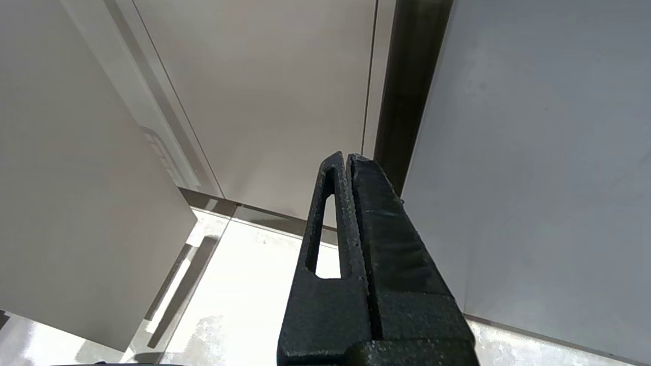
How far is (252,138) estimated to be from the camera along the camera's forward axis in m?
0.652

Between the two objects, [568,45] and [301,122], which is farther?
[301,122]

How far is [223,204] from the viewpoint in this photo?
0.969m

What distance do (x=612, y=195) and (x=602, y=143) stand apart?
7.8cm

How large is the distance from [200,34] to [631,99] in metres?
0.471

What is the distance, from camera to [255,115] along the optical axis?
596mm

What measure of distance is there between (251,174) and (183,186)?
244 mm

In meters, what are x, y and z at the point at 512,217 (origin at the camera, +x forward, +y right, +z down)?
(0.459, 0.236, 0.044)

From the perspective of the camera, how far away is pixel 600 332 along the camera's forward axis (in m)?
0.632

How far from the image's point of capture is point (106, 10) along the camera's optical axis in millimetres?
484

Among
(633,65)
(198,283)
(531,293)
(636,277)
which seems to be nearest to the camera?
(633,65)

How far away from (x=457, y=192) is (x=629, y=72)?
0.221m

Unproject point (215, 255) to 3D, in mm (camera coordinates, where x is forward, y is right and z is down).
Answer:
(918, -278, 183)

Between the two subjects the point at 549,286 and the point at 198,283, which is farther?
the point at 198,283

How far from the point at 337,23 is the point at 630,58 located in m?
0.277

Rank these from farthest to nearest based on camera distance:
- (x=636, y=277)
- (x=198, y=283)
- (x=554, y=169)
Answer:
(x=198, y=283) → (x=636, y=277) → (x=554, y=169)

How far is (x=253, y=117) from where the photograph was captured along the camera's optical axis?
60.0 cm

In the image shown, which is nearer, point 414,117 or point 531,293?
point 414,117

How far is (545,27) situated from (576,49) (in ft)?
0.099

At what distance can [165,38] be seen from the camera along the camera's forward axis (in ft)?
1.646

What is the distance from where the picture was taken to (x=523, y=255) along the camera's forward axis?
0.521m

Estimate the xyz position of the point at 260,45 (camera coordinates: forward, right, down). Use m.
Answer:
(0.472, -0.085, -0.180)

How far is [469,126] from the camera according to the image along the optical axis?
0.369 m
